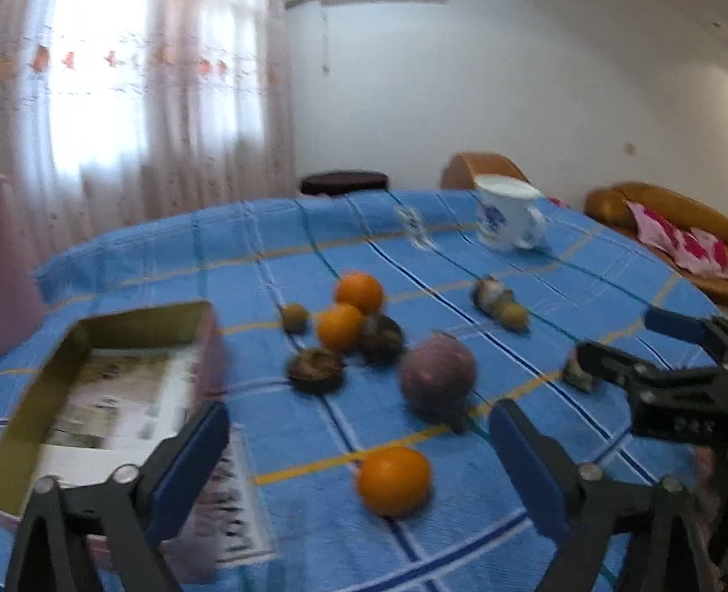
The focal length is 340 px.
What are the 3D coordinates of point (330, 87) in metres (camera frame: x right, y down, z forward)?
(-0.253, -1.614, 2.220)

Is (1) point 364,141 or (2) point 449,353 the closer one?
(2) point 449,353

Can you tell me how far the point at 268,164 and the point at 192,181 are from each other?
0.811 m

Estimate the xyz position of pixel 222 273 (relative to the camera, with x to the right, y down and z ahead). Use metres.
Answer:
(-0.177, -0.030, 0.394)

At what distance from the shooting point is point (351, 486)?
0.158m

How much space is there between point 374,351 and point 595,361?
0.496ft

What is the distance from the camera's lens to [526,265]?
427 millimetres

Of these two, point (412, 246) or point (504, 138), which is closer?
point (412, 246)

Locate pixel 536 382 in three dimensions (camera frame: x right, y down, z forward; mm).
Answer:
(130, 64, 223)

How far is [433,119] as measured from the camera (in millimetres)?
2240

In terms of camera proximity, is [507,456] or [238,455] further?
[238,455]

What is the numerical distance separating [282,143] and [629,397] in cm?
253.6

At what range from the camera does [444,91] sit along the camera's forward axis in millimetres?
2122

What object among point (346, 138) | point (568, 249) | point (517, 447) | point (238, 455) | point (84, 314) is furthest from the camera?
point (346, 138)

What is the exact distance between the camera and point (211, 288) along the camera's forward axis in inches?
14.28

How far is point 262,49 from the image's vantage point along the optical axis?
1.720 m

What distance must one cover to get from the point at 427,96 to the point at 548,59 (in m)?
1.070

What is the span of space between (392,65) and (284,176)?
47.10 inches

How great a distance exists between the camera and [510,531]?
125mm

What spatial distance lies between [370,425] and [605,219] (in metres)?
2.607

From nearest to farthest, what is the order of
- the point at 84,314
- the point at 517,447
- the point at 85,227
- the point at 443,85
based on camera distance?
the point at 517,447
the point at 84,314
the point at 85,227
the point at 443,85

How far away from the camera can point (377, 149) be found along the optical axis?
2416 mm

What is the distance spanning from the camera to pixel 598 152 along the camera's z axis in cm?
207.3
